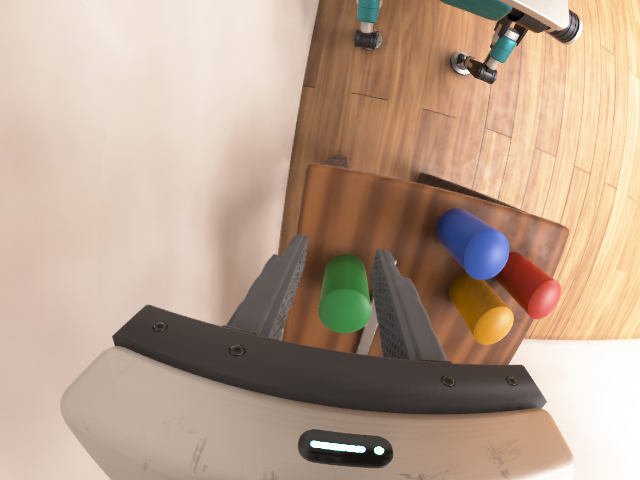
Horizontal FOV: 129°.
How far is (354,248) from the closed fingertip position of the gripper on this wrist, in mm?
140

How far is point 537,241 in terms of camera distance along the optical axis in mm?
318

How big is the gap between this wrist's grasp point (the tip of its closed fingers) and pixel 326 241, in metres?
0.138

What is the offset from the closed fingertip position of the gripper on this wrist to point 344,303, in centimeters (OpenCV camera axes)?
(0.8, 4.7, 5.5)

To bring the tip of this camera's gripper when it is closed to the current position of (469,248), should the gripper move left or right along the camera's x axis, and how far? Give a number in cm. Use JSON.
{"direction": "right", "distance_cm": 12.3}

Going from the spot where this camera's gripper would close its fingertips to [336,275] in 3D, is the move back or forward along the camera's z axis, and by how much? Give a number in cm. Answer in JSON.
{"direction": "forward", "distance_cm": 8.7}

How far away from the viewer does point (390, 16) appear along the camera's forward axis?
851 millimetres

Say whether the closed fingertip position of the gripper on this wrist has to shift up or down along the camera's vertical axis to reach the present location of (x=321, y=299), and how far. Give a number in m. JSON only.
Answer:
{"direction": "down", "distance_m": 0.045}

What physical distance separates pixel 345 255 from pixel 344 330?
3.95 inches

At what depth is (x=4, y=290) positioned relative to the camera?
3.94 inches

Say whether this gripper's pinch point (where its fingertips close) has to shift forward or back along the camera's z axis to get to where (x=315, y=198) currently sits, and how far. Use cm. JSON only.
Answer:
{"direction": "forward", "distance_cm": 12.2}

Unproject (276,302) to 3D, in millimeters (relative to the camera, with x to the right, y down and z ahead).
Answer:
(-18, 26, 115)

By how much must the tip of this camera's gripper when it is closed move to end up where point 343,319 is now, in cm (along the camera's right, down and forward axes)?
(0.8, 6.5, 6.1)

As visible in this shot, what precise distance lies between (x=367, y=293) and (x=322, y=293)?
0.045m

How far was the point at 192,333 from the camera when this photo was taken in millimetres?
71

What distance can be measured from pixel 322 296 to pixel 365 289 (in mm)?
44

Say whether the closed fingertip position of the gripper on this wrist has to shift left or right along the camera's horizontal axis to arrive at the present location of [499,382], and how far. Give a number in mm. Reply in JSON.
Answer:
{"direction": "right", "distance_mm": 40}

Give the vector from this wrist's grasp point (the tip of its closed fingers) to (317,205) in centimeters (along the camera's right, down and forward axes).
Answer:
(-1.8, -5.3, 12.4)

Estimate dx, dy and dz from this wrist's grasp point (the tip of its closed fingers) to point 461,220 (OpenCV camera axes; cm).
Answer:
(13.6, -3.3, 6.9)

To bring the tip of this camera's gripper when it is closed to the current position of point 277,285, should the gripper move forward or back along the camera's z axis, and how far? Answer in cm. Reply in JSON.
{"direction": "back", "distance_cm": 8.1}
